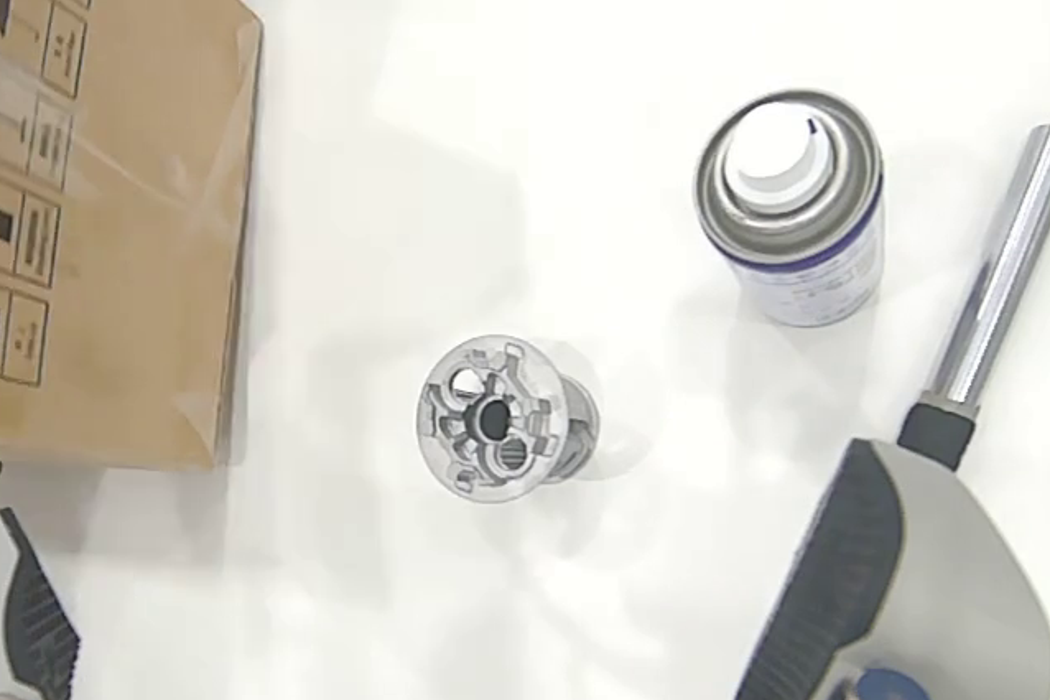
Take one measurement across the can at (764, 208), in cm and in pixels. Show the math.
Physical span ≈ 4.4 cm
Opposite edges: (695, 208), (882, 208)
Span in the image = 882 − 695 = 187 px
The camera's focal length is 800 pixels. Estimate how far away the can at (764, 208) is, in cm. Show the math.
Depth = focal length × physical span ÷ span in the image = 800 × 4.4 ÷ 187 = 18.8 cm
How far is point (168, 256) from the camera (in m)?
0.37
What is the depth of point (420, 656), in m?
0.35
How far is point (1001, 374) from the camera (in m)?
0.24
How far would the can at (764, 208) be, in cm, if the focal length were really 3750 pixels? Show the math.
Depth = focal length × physical span ÷ span in the image = 3750 × 4.4 ÷ 187 = 88.2 cm
